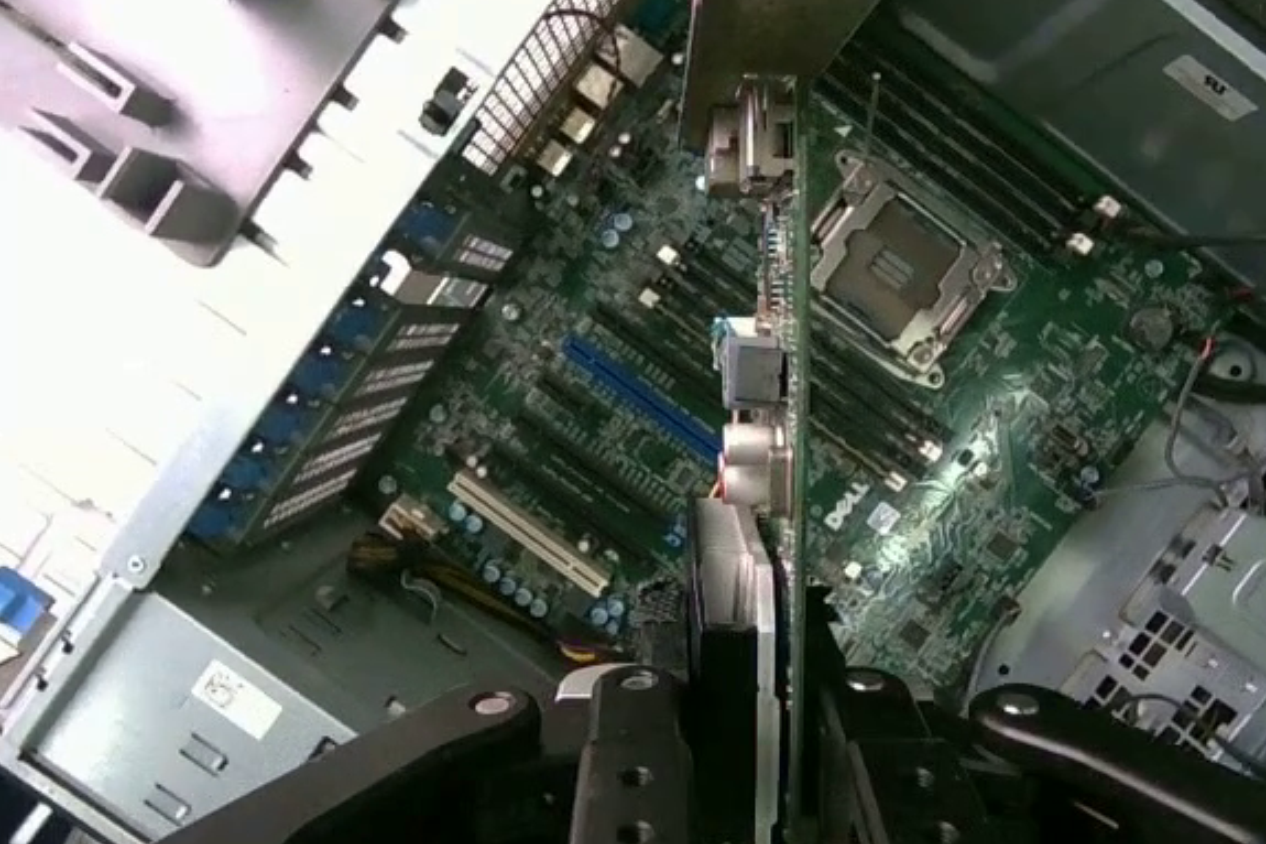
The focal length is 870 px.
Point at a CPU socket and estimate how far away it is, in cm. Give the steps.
Position in the image: (903, 269)
Edges: (822, 211), (968, 318)
Apparent span = sqrt((968 - 822)^2 + (318 - 211)^2) = 181 px
Physical span ≈ 8.3 cm
Distance = focal length * physical span / apparent span = 870 * 8.3 / 181 = 39.9 cm
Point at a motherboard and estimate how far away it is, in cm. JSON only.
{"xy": [998, 351], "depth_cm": 40.3}
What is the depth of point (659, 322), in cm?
40.2
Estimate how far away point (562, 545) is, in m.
0.400
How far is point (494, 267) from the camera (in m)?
0.378
